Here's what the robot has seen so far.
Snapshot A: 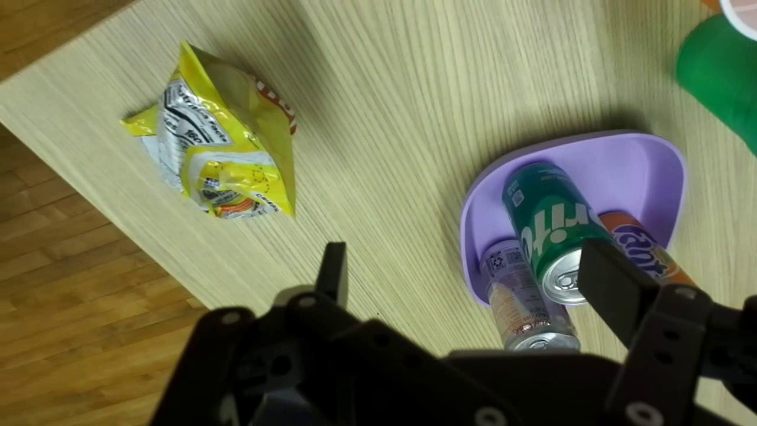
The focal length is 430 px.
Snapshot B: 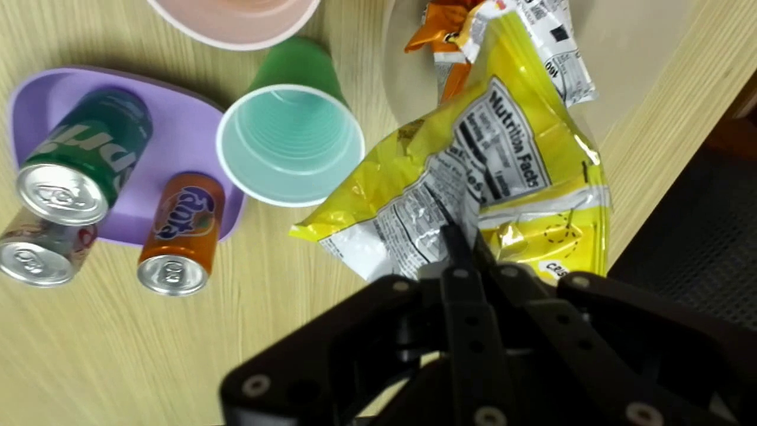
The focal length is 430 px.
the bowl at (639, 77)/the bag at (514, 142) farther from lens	The bowl.
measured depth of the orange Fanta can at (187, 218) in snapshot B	37 cm.
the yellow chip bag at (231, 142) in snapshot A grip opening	10 cm.
